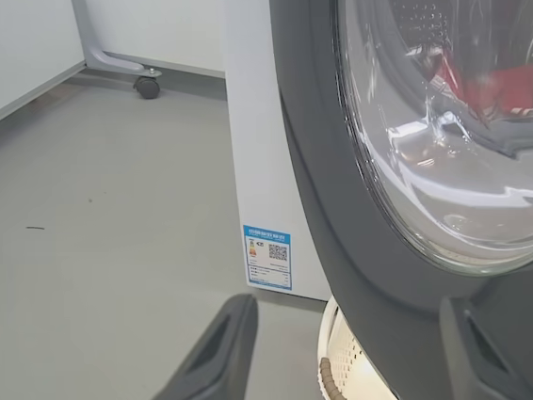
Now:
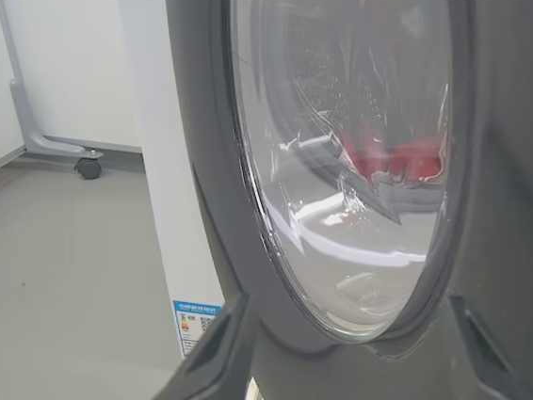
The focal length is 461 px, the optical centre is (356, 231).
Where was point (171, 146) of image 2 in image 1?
[253, 63]
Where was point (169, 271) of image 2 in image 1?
[241, 196]
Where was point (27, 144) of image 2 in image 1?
[88, 59]
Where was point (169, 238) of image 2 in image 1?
[242, 162]
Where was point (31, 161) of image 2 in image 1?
[91, 77]
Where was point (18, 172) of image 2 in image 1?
[78, 88]
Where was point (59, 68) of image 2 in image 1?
out of view
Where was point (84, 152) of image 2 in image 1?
[143, 70]
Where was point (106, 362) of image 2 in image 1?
[172, 281]
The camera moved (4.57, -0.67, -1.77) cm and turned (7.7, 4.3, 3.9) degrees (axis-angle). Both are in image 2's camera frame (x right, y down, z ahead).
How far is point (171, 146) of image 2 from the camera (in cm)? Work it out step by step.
Same point in image 1: (253, 63)
Lens distortion: small
Corrected for the turn = (253, 63) rotated by (-7.7, -4.3, -3.9) degrees = (212, 136)
Parallax in x = 212 - 171 = 41 px
Pixels from centre = 212 - 356 = -144 px
Depth = (focal length * move right - pixels from centre * move ahead) / parallax = (461 * 4.57 - (-144) * (-1.77)) / 41 = (2106.77 - 254.88) / 41 = 1851.89 / 41 = 45.2 cm
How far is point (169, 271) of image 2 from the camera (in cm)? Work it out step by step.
Same point in image 1: (241, 196)
Lens distortion: small
Corrected for the turn = (241, 196) rotated by (-7.7, -4.3, -3.9) degrees = (203, 267)
Parallax in x = 203 - 169 = 34 px
Pixels from centre = 203 - 356 = -153 px
Depth = (focal length * move right - pixels from centre * move ahead) / parallax = (461 * 4.57 - (-153) * (-1.77)) / 34 = (2106.77 - 270.81) / 34 = 1835.96 / 34 = 54.0 cm
